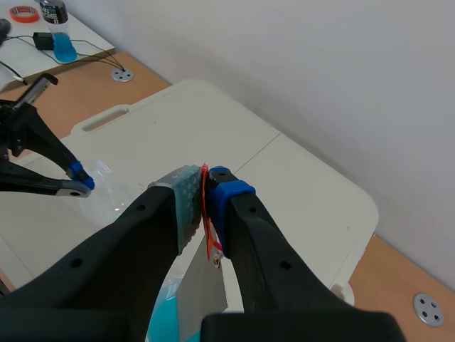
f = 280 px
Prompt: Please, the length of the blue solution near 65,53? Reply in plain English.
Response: It measures roughly 3.6 inches.

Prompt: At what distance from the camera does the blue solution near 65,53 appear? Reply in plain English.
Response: It's about 37.0 inches away.

